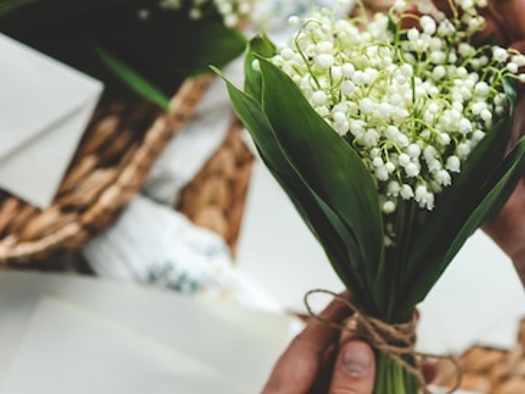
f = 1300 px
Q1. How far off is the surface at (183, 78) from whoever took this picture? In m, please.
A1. About 0.825 m.

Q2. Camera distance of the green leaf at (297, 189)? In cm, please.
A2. About 65.8 cm.

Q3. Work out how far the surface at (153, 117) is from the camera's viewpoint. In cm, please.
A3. About 83.7 cm.

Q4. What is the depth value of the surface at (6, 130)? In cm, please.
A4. About 78.7 cm.

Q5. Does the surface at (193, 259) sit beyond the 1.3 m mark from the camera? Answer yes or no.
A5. No.

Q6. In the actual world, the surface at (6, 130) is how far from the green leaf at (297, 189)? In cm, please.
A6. About 22.9 cm.

